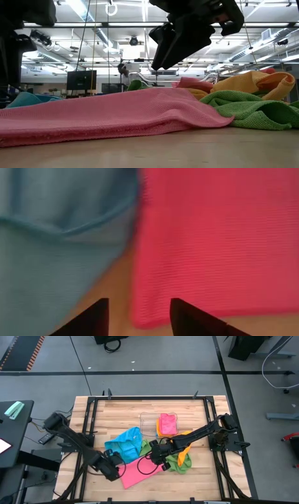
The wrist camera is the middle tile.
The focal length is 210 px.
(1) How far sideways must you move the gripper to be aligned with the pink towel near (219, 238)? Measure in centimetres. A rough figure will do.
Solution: 6 centimetres to the right.
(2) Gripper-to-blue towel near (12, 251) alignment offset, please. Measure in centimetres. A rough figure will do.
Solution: Slide 8 centimetres to the left and 2 centimetres up.
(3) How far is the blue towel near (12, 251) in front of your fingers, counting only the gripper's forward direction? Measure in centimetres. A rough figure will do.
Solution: 4 centimetres more.
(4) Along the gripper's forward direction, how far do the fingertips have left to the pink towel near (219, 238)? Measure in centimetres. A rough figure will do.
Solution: Still 7 centimetres.
